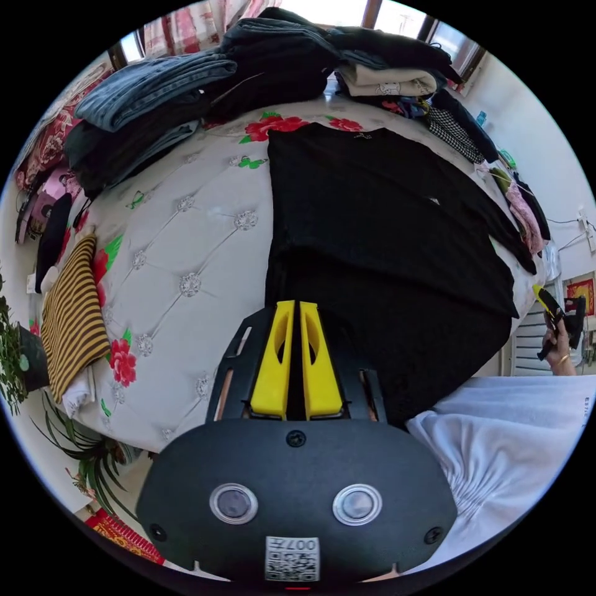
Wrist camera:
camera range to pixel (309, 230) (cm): 26
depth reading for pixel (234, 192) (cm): 28
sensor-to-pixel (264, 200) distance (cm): 28
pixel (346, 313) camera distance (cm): 25
